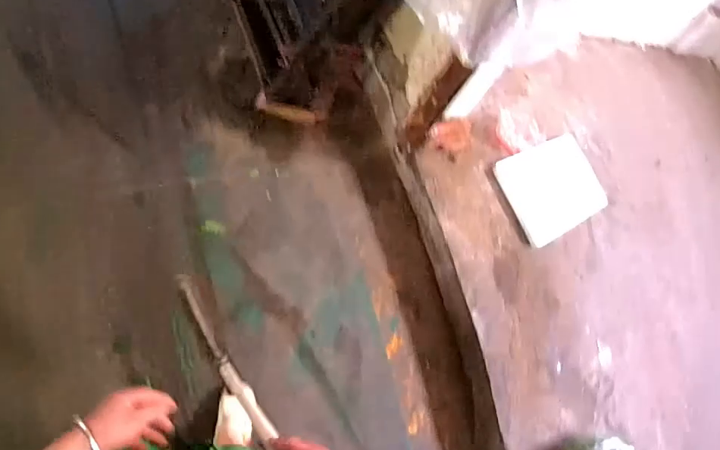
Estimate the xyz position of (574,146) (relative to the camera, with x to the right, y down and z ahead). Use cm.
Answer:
(92.5, -31.8, 181.0)

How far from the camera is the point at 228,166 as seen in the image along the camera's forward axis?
1.413m

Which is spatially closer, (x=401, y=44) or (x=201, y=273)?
(x=201, y=273)

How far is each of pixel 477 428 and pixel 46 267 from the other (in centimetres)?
140.2

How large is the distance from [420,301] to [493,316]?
0.242m

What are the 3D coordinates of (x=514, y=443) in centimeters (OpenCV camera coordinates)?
(52.3, 66.2, 129.5)

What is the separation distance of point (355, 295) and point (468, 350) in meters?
0.399

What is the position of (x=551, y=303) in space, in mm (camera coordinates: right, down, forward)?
(668, 258, 1490)

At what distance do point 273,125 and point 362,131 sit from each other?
307 mm

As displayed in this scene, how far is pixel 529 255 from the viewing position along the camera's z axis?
1.511 meters

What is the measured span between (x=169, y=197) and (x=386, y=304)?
74.6 cm

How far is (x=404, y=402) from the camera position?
4.367 feet

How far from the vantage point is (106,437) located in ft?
1.349

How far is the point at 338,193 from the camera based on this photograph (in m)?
1.515

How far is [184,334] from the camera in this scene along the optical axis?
123.0cm

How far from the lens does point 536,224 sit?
1542 millimetres

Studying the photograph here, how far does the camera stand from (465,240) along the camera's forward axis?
1450 mm

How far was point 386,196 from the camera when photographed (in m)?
1.540

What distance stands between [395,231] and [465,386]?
541 millimetres
